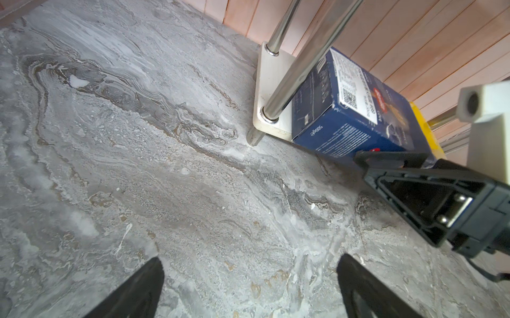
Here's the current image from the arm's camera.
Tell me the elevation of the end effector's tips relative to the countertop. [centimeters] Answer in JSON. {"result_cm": 13.5}
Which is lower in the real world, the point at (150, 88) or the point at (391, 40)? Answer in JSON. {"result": "point at (150, 88)"}
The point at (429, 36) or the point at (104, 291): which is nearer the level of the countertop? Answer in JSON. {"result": "point at (104, 291)"}
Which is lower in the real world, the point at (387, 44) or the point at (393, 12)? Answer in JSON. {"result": "point at (387, 44)"}
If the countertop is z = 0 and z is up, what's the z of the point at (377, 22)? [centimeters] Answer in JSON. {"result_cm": 14.5}
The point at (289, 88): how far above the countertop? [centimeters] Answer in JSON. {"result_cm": 11.9}
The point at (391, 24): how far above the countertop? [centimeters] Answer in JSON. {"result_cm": 15.6}
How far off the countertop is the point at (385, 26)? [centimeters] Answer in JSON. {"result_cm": 14.8}
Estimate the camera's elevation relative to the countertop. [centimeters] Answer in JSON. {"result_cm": 23.5}
